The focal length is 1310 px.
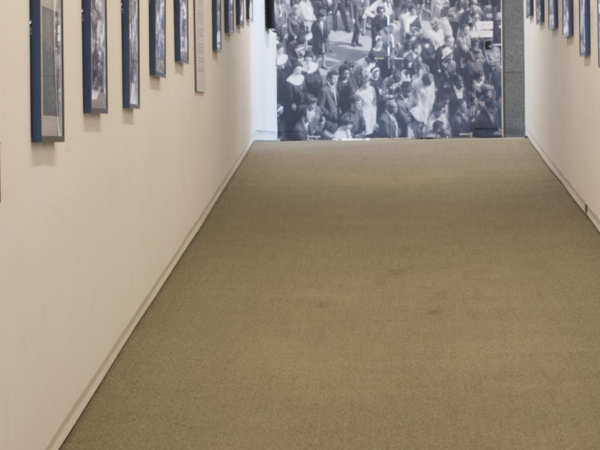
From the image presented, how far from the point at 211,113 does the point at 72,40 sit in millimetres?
5122

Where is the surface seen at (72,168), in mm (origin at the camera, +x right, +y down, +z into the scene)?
(-957, -242, 5647)

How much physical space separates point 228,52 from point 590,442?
745cm

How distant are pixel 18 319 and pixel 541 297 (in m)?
3.61

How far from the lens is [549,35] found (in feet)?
42.0

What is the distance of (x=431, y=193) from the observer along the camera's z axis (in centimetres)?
1098

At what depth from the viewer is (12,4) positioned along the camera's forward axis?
472 centimetres

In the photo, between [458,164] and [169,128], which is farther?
[458,164]

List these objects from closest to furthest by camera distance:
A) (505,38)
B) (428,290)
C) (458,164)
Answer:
(428,290), (458,164), (505,38)

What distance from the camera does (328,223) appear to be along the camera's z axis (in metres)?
9.84

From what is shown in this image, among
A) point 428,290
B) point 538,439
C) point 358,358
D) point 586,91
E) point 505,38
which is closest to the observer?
point 538,439

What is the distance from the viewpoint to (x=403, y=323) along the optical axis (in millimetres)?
7122

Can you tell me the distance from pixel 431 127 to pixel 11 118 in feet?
51.5

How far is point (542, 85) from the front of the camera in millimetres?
13385

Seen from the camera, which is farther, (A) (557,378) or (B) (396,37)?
(B) (396,37)

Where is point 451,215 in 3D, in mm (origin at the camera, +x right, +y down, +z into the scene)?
(1164, -71, 9973)

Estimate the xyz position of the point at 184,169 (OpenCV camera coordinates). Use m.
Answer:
(-0.78, -0.38, 9.10)

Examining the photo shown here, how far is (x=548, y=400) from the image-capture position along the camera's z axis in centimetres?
586

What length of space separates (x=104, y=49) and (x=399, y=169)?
21.2ft

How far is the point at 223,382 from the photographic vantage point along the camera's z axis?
6.28 meters

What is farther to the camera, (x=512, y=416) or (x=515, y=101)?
(x=515, y=101)

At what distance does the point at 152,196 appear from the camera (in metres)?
7.74

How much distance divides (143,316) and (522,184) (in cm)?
509
